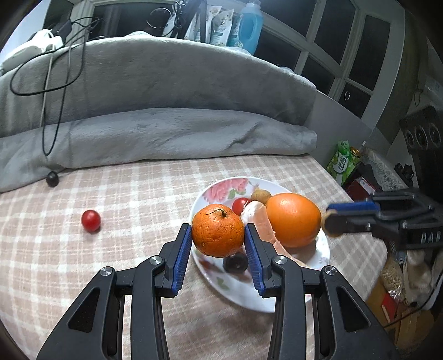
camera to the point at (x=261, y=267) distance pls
Roughly 7.5cm.
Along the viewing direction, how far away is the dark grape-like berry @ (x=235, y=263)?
Roughly 14.5cm.
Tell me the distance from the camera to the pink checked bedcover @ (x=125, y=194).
Roughly 20.5cm.
